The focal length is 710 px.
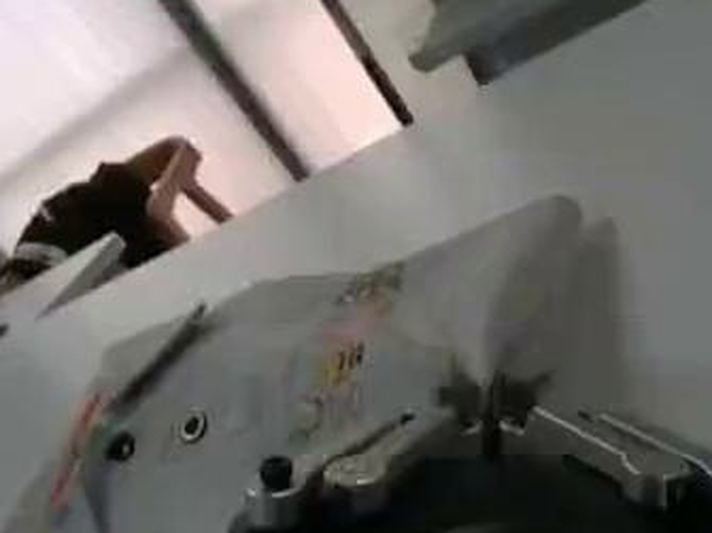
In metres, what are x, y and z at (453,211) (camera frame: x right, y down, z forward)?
(0.058, -0.032, 0.406)

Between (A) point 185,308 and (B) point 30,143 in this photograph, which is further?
(B) point 30,143

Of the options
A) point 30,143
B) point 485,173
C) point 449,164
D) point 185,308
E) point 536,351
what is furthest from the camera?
point 30,143

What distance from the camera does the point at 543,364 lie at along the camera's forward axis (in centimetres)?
25.3

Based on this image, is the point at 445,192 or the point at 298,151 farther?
the point at 298,151

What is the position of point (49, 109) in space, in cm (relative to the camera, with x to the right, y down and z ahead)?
(-89.1, -46.7, 222.7)

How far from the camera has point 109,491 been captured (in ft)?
1.178

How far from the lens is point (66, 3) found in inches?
78.41

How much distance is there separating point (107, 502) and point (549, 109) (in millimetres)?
328

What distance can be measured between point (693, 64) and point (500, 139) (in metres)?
0.129

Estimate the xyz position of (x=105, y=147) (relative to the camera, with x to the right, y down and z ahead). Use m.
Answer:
(-0.744, -0.361, 2.255)

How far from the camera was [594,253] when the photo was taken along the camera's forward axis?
284mm

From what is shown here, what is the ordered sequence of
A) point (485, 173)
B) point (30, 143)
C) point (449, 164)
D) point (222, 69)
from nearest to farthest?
1. point (485, 173)
2. point (449, 164)
3. point (222, 69)
4. point (30, 143)

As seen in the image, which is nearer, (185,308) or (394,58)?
(185,308)

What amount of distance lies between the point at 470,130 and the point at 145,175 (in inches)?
66.56

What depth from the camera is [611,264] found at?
0.895 feet

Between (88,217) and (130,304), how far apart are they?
1.387 metres

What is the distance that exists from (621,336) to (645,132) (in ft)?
0.479

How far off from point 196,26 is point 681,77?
5.645 ft

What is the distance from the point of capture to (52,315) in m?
0.856

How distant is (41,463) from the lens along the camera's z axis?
49.8 centimetres

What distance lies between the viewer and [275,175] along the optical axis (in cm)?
211.7

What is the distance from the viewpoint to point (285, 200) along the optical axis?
640mm
